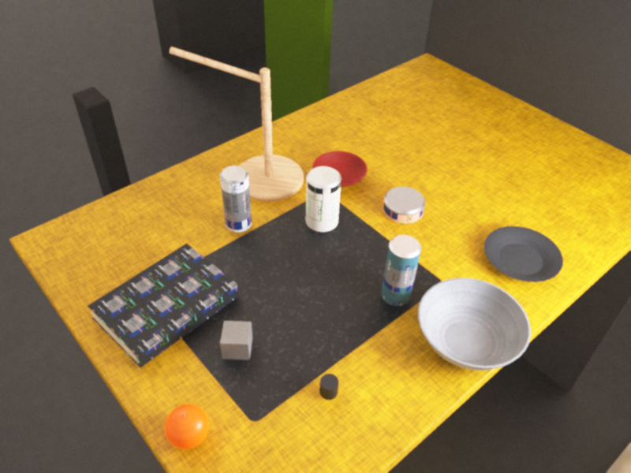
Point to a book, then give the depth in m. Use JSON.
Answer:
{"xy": [163, 303], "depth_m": 0.989}

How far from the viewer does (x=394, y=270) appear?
97.6 cm

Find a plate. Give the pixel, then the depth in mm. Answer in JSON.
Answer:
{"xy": [523, 254], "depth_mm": 1137}

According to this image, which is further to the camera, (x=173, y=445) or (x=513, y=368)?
(x=513, y=368)

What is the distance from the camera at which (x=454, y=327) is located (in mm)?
1007

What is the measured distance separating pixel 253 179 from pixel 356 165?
23.6cm

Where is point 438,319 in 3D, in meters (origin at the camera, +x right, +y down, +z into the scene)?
(0.215, 0.145, 1.009)

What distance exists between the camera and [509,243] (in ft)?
3.79

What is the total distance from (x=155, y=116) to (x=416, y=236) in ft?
7.19

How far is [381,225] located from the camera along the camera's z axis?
1190 millimetres

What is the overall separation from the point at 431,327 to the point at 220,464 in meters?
0.41

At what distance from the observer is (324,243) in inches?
45.27

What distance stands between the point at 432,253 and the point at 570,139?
1.842 ft

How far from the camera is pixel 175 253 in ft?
3.52

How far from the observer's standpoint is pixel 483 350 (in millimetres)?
975

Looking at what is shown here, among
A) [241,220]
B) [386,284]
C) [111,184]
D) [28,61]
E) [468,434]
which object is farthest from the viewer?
[28,61]

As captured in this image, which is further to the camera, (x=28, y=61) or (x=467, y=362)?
(x=28, y=61)

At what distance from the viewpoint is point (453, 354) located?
967 millimetres

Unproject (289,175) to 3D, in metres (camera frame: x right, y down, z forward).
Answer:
(-0.056, -0.135, 1.277)
